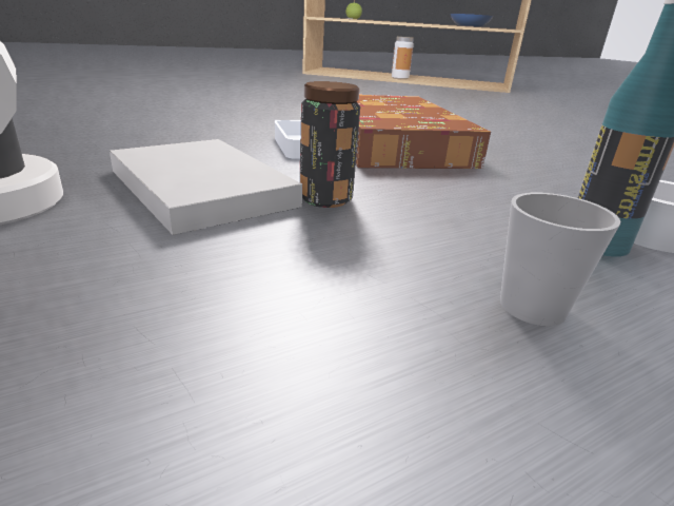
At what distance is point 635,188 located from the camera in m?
0.402

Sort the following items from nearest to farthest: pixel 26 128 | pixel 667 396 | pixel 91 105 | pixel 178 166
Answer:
pixel 667 396, pixel 178 166, pixel 26 128, pixel 91 105

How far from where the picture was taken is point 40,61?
5.047 ft

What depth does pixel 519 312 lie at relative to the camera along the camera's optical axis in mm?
327

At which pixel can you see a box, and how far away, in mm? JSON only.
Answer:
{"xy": [203, 183], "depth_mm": 463}

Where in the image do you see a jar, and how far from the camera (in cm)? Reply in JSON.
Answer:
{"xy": [329, 142], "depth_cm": 46.0}

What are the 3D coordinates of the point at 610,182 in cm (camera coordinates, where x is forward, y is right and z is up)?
(40.9, 24.9, 6.4)

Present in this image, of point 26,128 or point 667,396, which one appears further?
point 26,128

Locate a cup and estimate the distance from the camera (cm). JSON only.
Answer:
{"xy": [552, 254], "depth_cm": 29.2}

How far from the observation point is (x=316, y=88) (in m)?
0.443

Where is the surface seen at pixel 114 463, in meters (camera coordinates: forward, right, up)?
(0.205, -0.103, -0.097)

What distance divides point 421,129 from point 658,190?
0.294m

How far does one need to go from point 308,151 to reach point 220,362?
0.890 ft

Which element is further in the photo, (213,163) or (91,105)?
(91,105)

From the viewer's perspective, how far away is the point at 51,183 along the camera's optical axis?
0.446 meters

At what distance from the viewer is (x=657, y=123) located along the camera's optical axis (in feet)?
1.234

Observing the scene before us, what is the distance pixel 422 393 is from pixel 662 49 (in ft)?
1.139

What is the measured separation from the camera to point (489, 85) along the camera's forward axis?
5.288ft

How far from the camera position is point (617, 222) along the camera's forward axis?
0.292 m

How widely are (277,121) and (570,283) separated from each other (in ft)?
1.912
